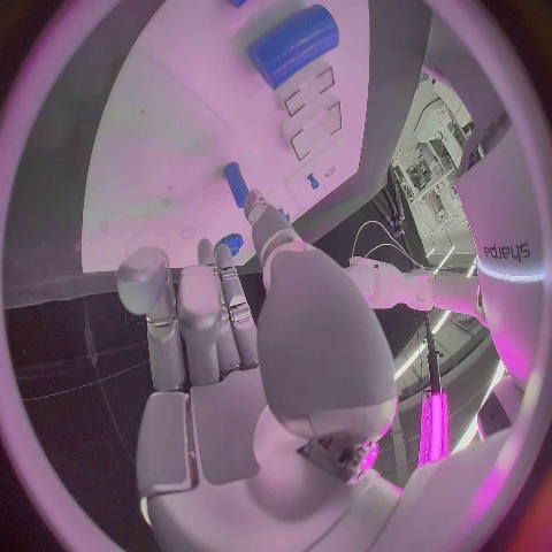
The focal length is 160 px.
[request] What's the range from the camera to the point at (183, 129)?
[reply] About 96 millimetres
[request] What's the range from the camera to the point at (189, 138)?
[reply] About 106 millimetres
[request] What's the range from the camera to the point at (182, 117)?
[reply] About 88 millimetres
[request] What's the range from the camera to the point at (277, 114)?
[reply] About 128 millimetres
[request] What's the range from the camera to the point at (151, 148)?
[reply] About 91 millimetres
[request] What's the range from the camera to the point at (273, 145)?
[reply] About 162 millimetres
